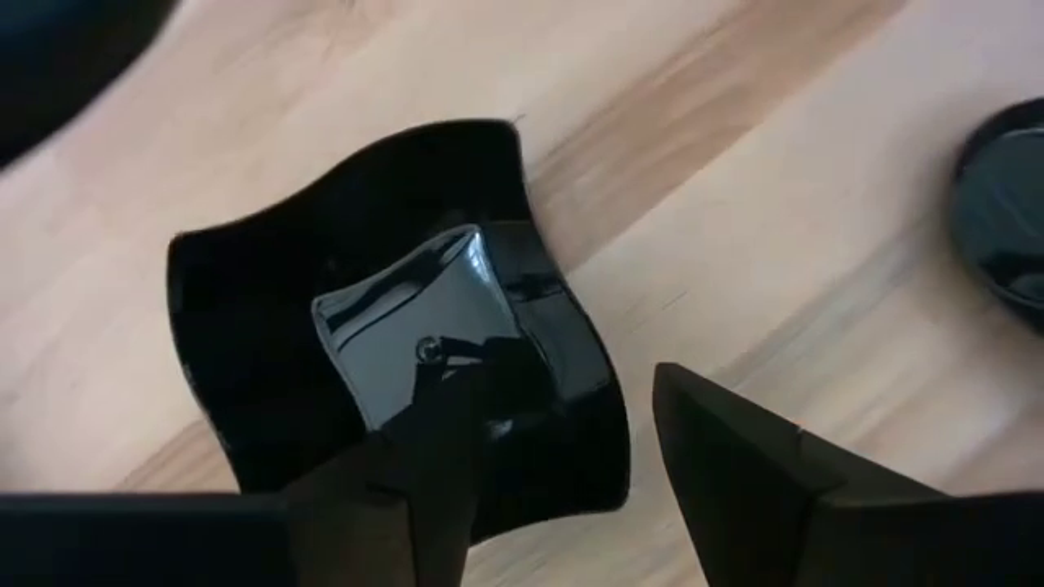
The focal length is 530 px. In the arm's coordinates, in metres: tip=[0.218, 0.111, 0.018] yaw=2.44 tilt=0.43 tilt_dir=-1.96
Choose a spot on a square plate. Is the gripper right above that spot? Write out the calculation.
Square plate: at (400, 353)
Going straight down, the gripper lands at: (574, 390)
Error right in the picture ≈ -0.037 m
Error up in the picture ≈ 0.007 m
Picture right, in the arm's axes = (cos(yaw), sin(yaw)) = (cos(2.44), sin(2.44)) = (-0.764, 0.645)
Picture up, in the arm's axes = (-sin(yaw), cos(yaw)) = (-0.645, -0.764)
Move = error right × picture right + error up × picture up = -0.037 × (-0.764, 0.645) + 0.007 × (-0.645, -0.764) = (0.024, -0.029) m
Goal = tip + move = (0.218, 0.111) + (0.024, -0.029) = (0.242, 0.082) m
Distance to move = √(0.024² + (-0.029)²) = 0.038 m
Lined up (within 0.02 m)? 0.038 ≥ 0.02, so no
